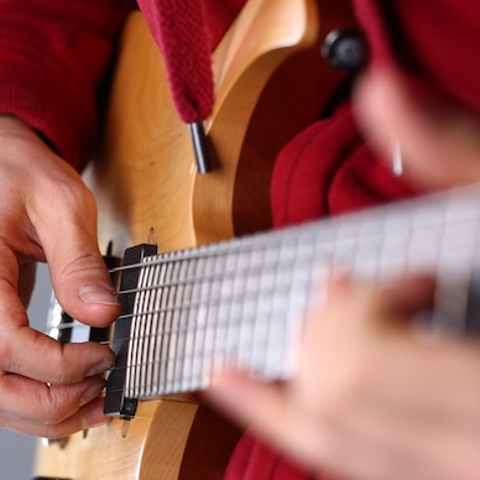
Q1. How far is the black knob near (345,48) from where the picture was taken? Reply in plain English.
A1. The distance between the camera and the black knob near (345,48) comes out to 576 mm.

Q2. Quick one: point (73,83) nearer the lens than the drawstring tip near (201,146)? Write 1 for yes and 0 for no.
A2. 0

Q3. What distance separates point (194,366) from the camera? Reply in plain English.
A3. The z-distance from the camera to point (194,366) is 570 mm.

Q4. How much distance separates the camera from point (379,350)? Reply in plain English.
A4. Point (379,350) has a depth from the camera of 437 mm.

